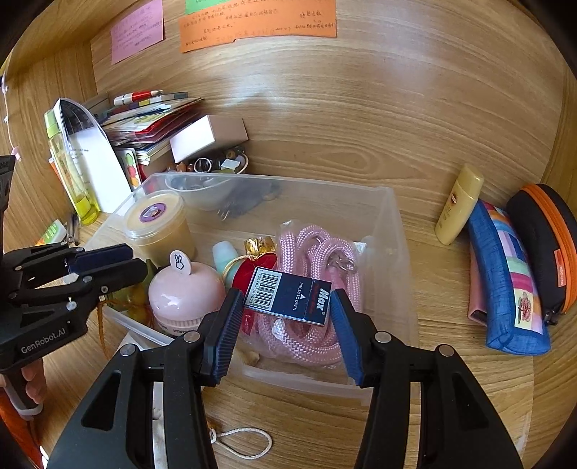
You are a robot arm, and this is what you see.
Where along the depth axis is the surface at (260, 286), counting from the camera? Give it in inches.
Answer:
5 in
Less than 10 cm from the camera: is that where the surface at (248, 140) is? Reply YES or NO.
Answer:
NO
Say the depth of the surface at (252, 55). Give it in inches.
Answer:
8 in
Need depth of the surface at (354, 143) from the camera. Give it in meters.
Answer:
0.24 m
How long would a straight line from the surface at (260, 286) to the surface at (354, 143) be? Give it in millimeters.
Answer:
205 mm
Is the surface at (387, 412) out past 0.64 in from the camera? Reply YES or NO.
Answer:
YES
